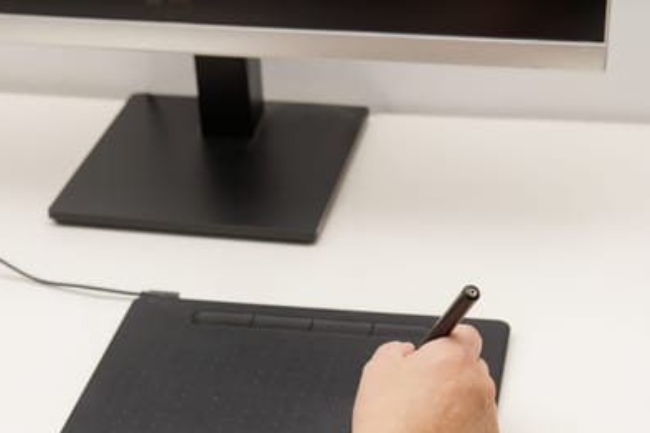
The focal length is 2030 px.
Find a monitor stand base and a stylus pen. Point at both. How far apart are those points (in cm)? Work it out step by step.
Monitor stand base: at (215, 171), depth ≈ 111.3 cm
Stylus pen: at (452, 314), depth ≈ 88.7 cm
Offset across the image ≈ 13.4 cm
Depth offset = 111.3 − 88.7 = 22.6 cm
Distance = √(offset across the image² + depth offset²) = √(13.4² + 22.6²) = 26.3 cm
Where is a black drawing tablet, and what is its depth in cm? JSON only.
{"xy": [231, 397], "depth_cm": 94.5}
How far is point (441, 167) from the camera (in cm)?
111.6
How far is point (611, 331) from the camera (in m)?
0.969
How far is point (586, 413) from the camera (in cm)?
92.3
